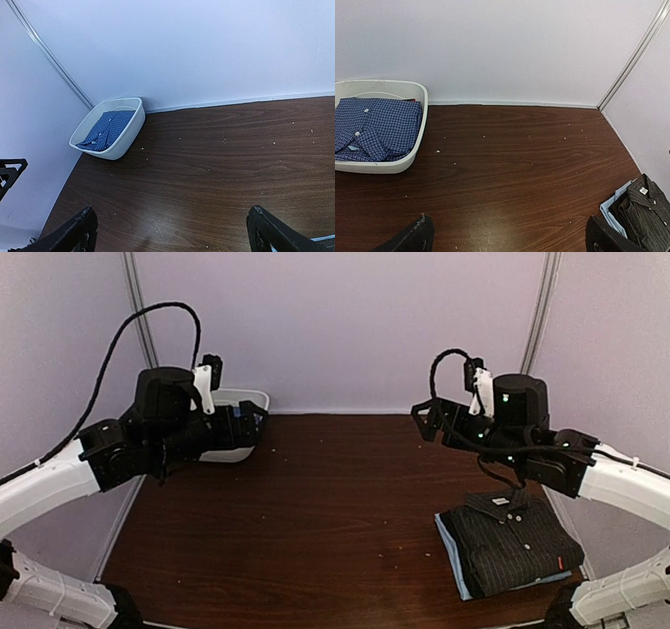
Question: how far away is the pinstriped shirt @ (651, 215) from the camera in this shot
I need it in mm. Roughly is fine.
Answer: 362mm

Question: How much is the distance from the surface at (580, 234) to the blue checked shirt @ (374, 129) (mm)? Roughly is fine.
Answer: 571mm

Question: camera to the blue checked shirt @ (374, 129) distance pls
I need it in mm. Roughly is fine.
Answer: 376mm

Question: Please tell me the depth of the surface at (497, 173) as seen from the camera. I need it in mm. Roughly is fine.
Answer: 452mm

Question: Of the surface at (580, 234) and the surface at (454, 242), which has the smaller depth?
Answer: The surface at (454, 242)

Question: What's nearer the camera in this picture, the surface at (534, 133) or the white tub @ (418, 139)?
Answer: The white tub @ (418, 139)

